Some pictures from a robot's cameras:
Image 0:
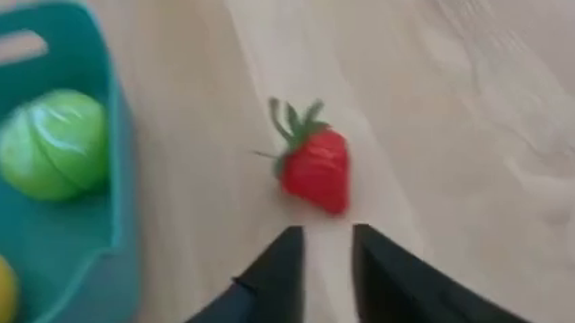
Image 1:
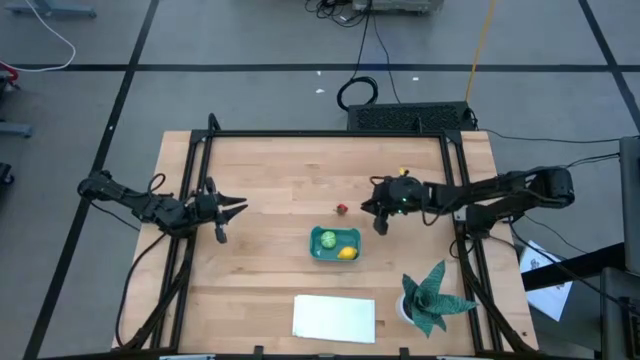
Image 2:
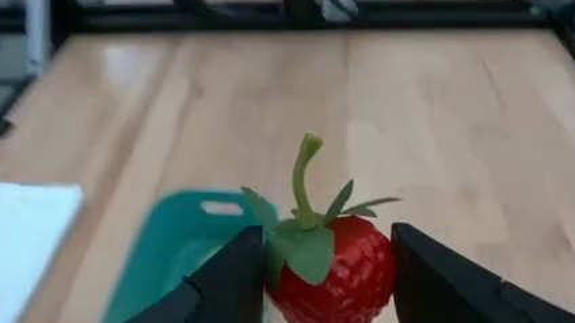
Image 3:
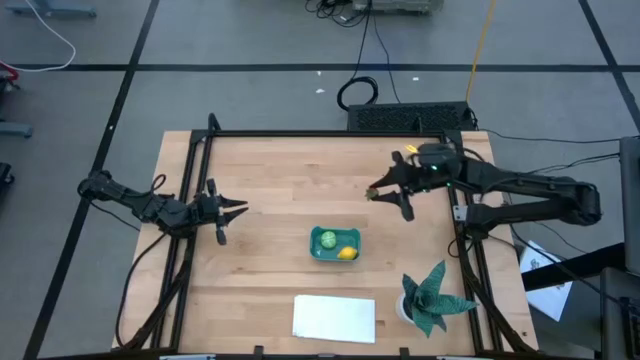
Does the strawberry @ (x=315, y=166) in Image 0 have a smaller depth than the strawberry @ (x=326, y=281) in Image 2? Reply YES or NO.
NO
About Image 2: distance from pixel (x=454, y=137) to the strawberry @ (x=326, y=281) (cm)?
about 42.5 centimetres
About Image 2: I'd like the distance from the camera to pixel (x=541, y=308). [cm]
about 6.4 centimetres
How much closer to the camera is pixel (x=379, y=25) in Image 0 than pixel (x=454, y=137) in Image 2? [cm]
22.4 centimetres
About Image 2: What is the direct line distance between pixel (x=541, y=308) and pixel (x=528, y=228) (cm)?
about 36.8 centimetres
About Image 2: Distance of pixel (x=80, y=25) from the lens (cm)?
about 67.6 centimetres
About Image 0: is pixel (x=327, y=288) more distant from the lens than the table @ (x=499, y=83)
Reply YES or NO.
NO
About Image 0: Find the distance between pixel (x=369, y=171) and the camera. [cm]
about 20.0 centimetres
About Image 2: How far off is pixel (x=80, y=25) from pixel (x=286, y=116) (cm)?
about 39.2 centimetres
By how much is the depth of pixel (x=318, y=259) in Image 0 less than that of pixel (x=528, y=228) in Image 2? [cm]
20.4 centimetres
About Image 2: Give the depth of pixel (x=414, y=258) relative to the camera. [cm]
about 8.6 centimetres
